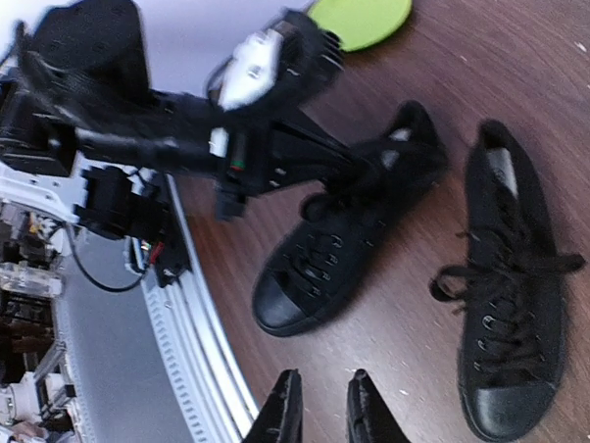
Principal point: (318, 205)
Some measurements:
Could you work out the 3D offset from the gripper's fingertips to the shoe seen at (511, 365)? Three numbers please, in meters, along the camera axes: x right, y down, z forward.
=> (0.133, 0.057, 0.095)
